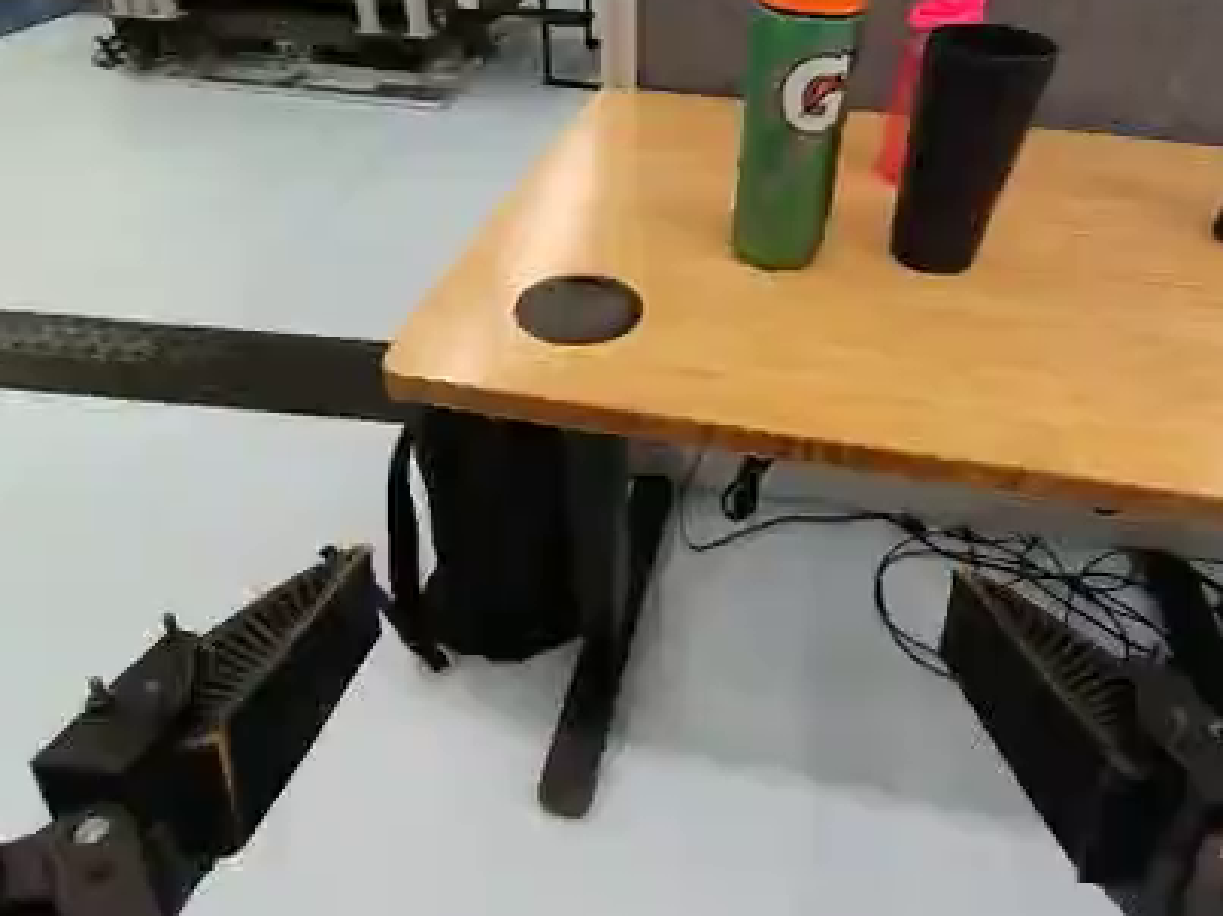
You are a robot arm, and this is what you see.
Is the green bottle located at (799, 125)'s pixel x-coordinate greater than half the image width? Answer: yes
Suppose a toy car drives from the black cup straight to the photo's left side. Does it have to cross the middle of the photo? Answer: yes
